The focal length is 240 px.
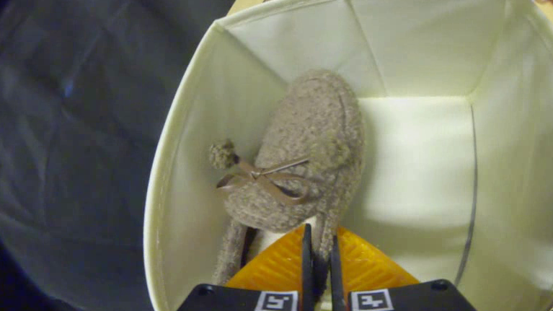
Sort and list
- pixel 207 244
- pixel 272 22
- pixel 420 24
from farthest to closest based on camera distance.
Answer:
pixel 207 244 > pixel 272 22 > pixel 420 24

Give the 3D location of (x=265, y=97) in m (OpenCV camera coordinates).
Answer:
(-0.011, -0.059, 0.206)

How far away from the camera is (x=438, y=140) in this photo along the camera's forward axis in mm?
175

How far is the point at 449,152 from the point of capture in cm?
16.8

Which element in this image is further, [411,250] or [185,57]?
[185,57]

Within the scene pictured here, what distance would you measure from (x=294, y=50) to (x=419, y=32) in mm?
96

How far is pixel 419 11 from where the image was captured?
91mm

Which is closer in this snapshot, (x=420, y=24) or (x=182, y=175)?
(x=420, y=24)

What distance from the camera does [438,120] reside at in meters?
0.175

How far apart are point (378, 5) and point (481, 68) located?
99 millimetres

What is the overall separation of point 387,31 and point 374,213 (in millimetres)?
180

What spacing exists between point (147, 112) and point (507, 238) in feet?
2.148

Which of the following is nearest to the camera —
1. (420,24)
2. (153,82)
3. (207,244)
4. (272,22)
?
(420,24)

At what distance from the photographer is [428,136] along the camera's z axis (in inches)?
7.14

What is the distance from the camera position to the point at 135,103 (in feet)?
1.604

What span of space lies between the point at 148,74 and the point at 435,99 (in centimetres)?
60.1

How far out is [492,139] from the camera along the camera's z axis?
0.381 ft

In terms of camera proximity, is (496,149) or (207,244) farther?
(207,244)

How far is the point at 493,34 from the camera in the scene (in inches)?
3.02

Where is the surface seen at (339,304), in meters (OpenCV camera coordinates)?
(0.019, 0.062, 0.066)

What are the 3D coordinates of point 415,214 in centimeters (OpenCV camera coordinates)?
(12.2, 6.5, 18.2)

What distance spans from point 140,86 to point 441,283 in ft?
2.088

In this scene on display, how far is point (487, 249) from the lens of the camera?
0.102m
